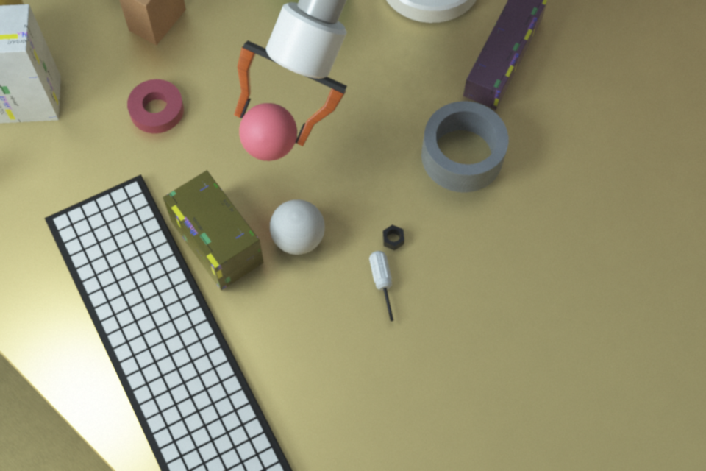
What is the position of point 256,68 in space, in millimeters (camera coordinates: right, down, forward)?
(-129, -223, 1421)

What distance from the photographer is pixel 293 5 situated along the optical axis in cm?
117.0

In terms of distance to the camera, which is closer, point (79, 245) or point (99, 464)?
point (79, 245)

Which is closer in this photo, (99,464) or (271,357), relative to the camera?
(271,357)

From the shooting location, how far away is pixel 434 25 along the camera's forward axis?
4.767 ft

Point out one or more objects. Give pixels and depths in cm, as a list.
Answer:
- ball [268, 132]: 119.0 cm

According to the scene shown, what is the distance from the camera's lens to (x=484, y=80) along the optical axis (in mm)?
1369

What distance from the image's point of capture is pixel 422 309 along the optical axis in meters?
1.284

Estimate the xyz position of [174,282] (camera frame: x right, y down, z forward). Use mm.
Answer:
(-214, 56, 1276)

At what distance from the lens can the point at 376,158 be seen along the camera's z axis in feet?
4.487

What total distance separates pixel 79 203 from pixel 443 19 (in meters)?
0.542

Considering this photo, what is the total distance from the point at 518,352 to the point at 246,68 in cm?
45.9

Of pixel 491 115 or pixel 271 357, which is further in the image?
pixel 491 115

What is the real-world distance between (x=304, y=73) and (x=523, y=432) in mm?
478

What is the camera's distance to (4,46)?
1242 mm

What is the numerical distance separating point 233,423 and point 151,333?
0.486 ft

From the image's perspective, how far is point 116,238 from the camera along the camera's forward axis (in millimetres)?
1299

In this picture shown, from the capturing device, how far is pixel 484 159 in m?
1.369
